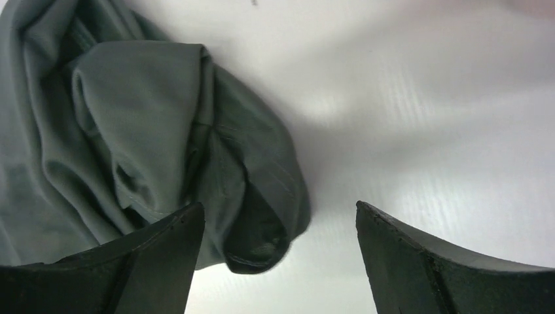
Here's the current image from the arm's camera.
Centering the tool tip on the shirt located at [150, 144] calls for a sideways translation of 6.6 centimetres to the left.
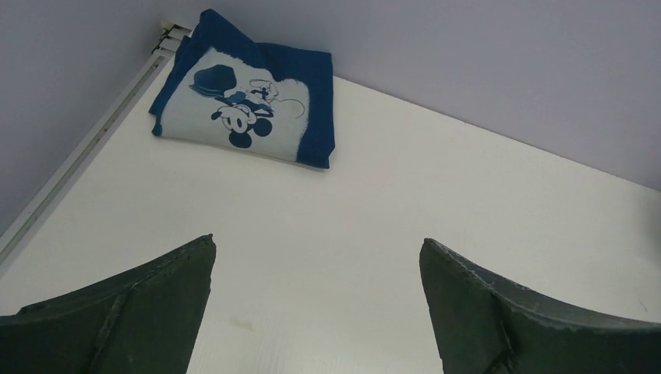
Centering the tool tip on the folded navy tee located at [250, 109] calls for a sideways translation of 10.4 centimetres to the left.
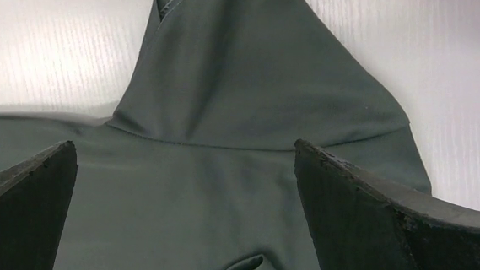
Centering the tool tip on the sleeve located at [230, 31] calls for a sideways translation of 2.6 centimetres to the right.
